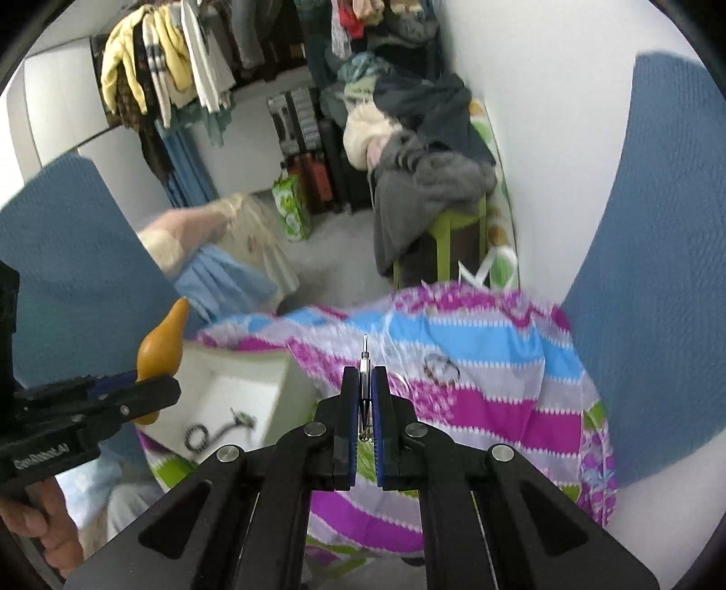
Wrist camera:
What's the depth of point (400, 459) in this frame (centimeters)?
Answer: It's 7.1 centimeters away.
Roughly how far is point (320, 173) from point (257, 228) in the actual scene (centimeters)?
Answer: Somewhere around 88.0 centimeters.
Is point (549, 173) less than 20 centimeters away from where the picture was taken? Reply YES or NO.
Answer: NO.
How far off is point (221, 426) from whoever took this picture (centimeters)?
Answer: Maybe 39.6 centimeters.
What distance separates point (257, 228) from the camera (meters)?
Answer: Roughly 0.852 meters.
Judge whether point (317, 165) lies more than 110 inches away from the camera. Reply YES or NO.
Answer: NO.
